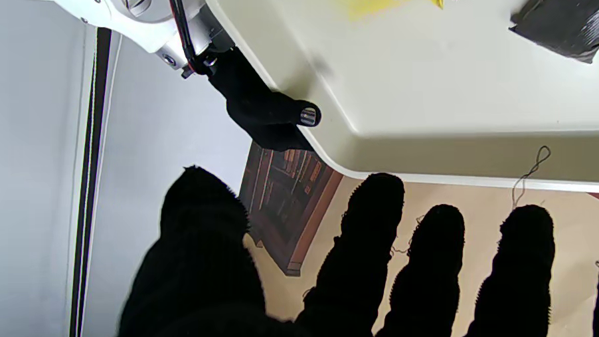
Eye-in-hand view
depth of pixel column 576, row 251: 60.3 centimetres.
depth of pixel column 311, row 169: 103.0 centimetres.
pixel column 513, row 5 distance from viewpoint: 22.4 centimetres.
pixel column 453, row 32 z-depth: 25.7 centimetres.
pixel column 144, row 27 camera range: 31.5 centimetres.
